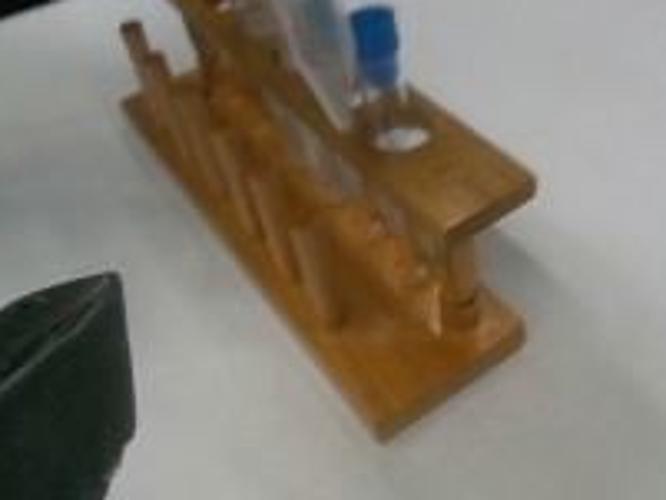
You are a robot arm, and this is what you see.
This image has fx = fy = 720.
The estimated depth of point (624, 495) from the camera is 0.222 m.
Between point (160, 173) and point (432, 471), the one that lies farther from the camera is point (160, 173).
In this image, the depth of point (578, 230) is roughly 0.303 m.
Of the two, point (67, 110) and point (333, 259), the farther is point (67, 110).
Point (392, 355) appears at a camera distance of 0.256 m.
